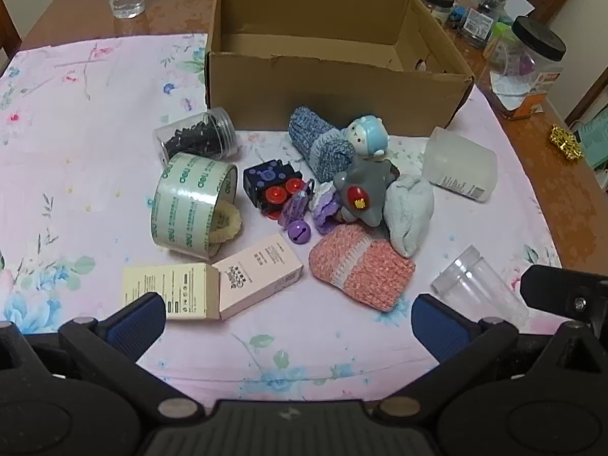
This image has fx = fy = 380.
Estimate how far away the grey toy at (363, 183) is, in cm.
32.2
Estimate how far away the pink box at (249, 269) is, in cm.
30.8
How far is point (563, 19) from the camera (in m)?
0.987
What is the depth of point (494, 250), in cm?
36.7
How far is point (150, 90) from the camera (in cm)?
43.9
